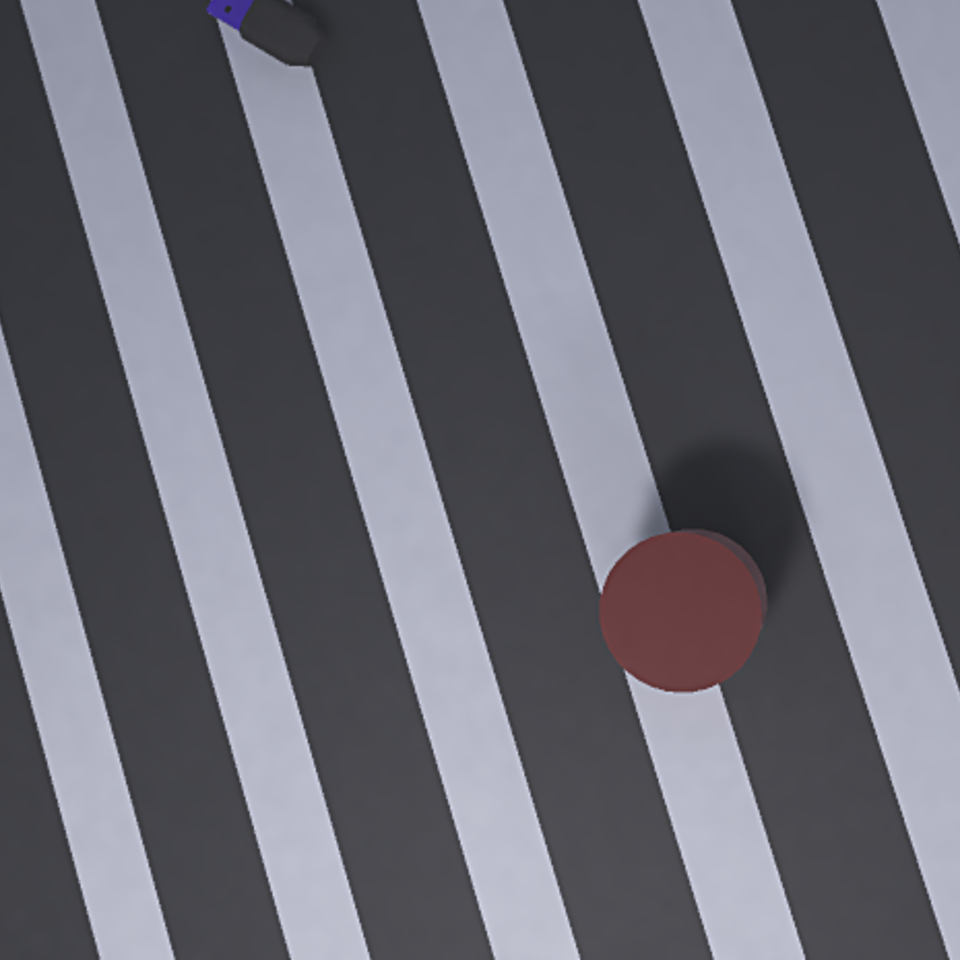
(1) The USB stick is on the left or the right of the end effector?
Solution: Left.
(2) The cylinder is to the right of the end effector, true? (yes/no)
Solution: yes
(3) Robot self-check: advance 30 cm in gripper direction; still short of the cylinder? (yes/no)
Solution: no
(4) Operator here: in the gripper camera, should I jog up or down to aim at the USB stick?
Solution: That's a move up.
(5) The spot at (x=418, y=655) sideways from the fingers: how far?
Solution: My estimate is 1.2 cm to the right.
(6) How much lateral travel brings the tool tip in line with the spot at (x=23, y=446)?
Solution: From here, 10.0 cm to the left.
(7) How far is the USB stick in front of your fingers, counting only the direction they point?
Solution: Estimated 33.5 cm.
